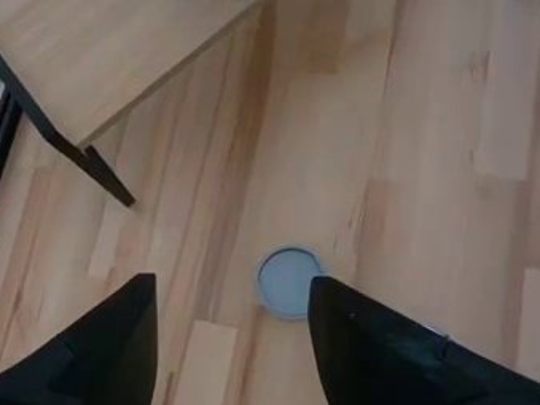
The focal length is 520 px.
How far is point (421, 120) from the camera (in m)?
0.494
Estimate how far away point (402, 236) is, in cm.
46.8
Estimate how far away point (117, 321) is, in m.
0.081
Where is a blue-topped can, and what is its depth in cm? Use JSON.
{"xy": [289, 283], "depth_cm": 45.0}
